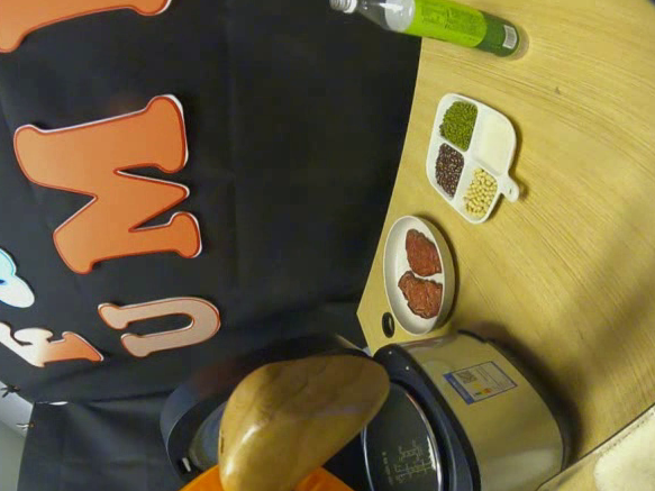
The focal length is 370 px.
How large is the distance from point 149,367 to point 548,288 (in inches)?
40.08

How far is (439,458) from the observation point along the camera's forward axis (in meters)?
0.237

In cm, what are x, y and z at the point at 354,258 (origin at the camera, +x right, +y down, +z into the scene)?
(6.4, 3.4, 84.2)

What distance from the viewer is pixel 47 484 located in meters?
0.697

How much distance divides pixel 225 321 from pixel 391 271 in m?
0.454

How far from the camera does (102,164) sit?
0.510 meters

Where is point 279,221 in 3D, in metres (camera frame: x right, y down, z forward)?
(-0.094, -0.054, 0.713)

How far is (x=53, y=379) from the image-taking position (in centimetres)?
80.7

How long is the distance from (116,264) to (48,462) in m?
0.958

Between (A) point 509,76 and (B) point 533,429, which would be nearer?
(B) point 533,429

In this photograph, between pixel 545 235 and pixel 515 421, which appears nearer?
pixel 515 421

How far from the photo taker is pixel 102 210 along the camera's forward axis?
56.3 centimetres

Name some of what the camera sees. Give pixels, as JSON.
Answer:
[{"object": "wooden spoon", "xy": [291, 432]}]

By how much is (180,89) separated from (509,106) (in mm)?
457

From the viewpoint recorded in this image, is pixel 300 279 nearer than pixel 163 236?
No

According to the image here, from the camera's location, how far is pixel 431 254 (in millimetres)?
568

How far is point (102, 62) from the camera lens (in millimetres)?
402

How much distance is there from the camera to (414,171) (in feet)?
2.067
